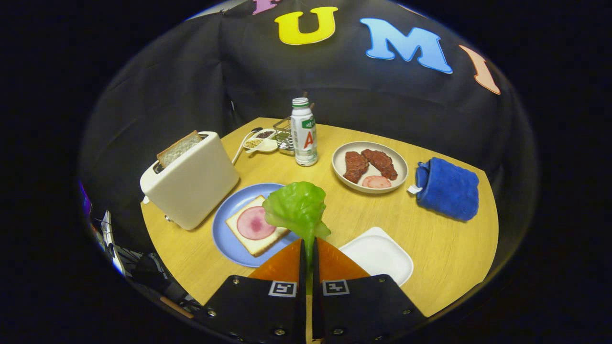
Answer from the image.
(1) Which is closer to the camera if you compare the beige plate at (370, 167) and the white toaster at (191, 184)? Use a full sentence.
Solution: Between the beige plate at (370, 167) and the white toaster at (191, 184), the one more in the foreground is the white toaster.
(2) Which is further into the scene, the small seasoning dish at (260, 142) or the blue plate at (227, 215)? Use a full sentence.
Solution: Between the small seasoning dish at (260, 142) and the blue plate at (227, 215), the more distant from the lens is the small seasoning dish.
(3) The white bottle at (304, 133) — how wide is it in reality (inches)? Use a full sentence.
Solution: To fit around the white bottle at (304, 133), the fingers should spread 2 inches.
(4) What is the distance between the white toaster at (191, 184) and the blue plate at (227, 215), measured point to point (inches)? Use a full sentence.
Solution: The real-world distance between the white toaster at (191, 184) and the blue plate at (227, 215) is approximately 4 inches.
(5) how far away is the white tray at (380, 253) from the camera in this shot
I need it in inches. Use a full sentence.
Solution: The camera is separated from the white tray at (380, 253) by 8 inches.
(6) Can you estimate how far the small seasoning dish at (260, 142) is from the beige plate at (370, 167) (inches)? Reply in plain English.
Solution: Straight-line distance, the beige plate at (370, 167) to the small seasoning dish at (260, 142): 15 inches.
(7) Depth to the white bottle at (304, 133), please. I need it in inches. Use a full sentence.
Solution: From the viewpoint of this photo, the white bottle at (304, 133) is 14 inches away.
